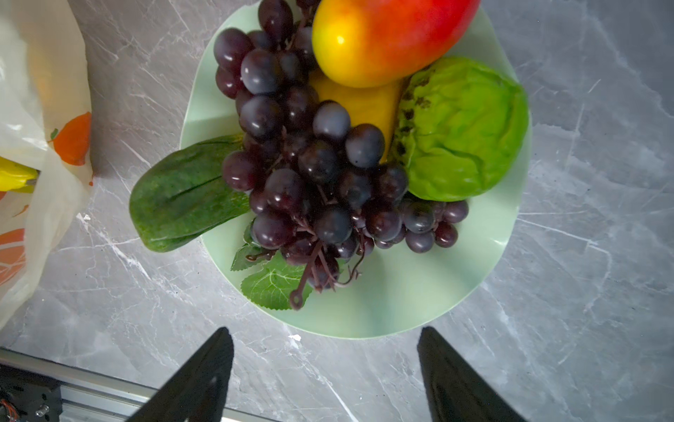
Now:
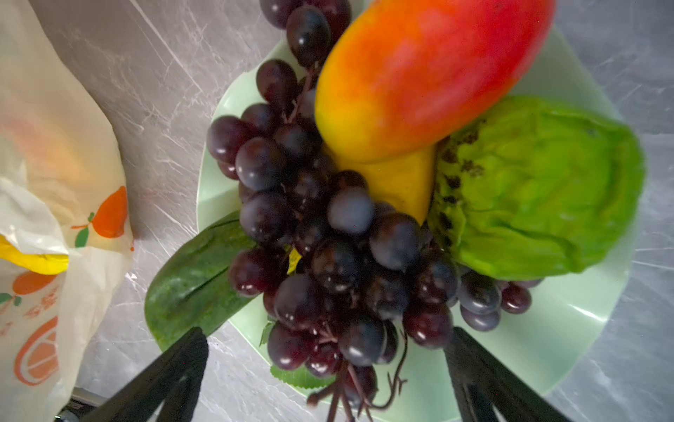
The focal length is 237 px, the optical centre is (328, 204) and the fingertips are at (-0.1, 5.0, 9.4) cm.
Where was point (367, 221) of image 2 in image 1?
[344, 129]
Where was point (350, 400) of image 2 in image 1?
[318, 279]
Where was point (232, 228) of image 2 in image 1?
[219, 148]
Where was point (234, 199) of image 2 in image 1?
[220, 127]
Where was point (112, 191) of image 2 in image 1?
[79, 113]
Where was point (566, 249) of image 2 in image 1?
[478, 165]
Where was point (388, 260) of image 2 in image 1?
[359, 157]
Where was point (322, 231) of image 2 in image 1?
[306, 140]
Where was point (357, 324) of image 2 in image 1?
[329, 213]
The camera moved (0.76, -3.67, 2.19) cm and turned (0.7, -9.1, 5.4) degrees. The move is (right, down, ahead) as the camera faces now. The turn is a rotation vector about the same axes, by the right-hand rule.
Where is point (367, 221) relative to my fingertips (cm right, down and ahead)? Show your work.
Same point in image 1: (344, 129)
Lens distortion: small, but non-square pixels can throw off triangulation
Depth by eye ~ 8.2 cm
Right of the camera = (x - centre x) * depth / focal length = (367 - 328) * 8.2 / 237 = 1.3 cm
Down from the camera = (y - centre y) * depth / focal length = (221 - 204) * 8.2 / 237 = 0.6 cm
Offset = (right, down, depth) - fingertips = (1.3, 0.6, 8.2) - (-0.1, 5.0, 9.4) = (1.4, -4.4, -1.2) cm
Would the fingertips close on that exact spot? no
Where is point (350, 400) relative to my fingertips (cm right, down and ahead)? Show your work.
Same point in image 1: (318, 279)
Lens distortion: small
Corrected for the turn = (318, 279) rotated by (-0.7, 9.1, -5.4) degrees = (363, 282)
Disparity in y = 282 - 400 = -118 px
Pixels from centre = 282 - 204 = 78 px
Depth = (focal length * move down - pixels from centre * move ahead) / disparity = (237 * (-3.67) - 78 * 2.19) / (-118) = (-869.79 - 170.82) / (-118) = -1040.61 / (-118) = 8.8 cm
Right of the camera ~ 0.8 cm
Down from the camera ~ 6.8 cm
Offset = (right, down, depth) - fingertips = (0.8, 6.8, 8.8) - (-0.1, 5.0, 9.4) = (0.9, 1.8, -0.6) cm
Would the fingertips close on that exact spot? maybe
